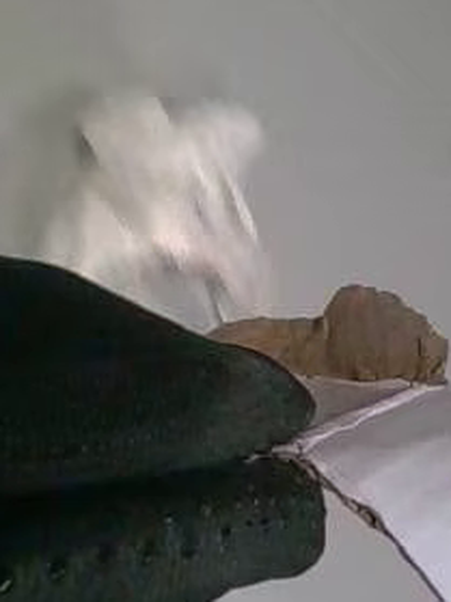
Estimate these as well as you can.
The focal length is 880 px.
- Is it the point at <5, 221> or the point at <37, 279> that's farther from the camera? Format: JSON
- {"answer": "point at <5, 221>"}
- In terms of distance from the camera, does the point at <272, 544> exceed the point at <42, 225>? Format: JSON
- {"answer": false}
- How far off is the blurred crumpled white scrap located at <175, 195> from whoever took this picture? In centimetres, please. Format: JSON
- {"answer_cm": 24.2}
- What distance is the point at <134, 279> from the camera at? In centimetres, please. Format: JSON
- {"answer_cm": 22.7}
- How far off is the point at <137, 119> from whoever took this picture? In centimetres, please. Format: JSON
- {"answer_cm": 25.5}
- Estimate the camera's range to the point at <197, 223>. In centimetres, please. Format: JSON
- {"answer_cm": 24.7}
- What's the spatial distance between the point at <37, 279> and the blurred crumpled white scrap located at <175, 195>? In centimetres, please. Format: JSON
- {"answer_cm": 17.6}
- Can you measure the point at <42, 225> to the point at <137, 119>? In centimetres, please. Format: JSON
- {"answer_cm": 4.5}
